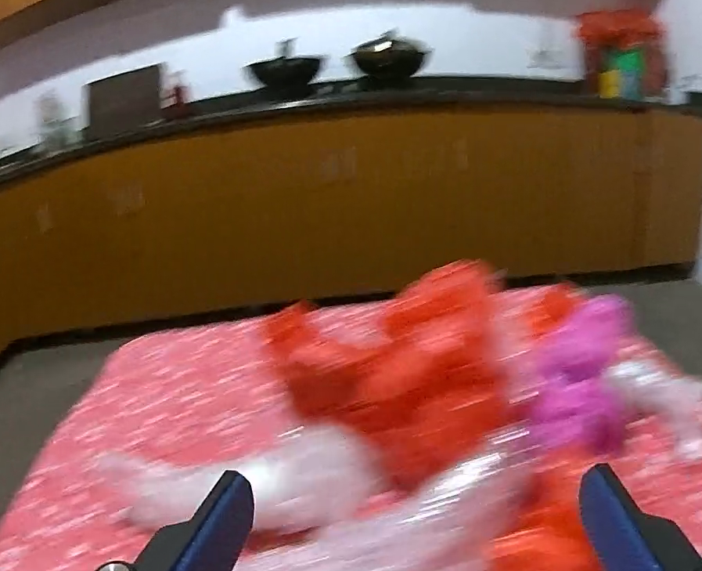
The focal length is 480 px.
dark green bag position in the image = not visible
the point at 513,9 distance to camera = 188.3cm
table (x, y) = 60,463
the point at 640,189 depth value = 162.4cm
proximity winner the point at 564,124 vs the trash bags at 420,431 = the trash bags at 420,431
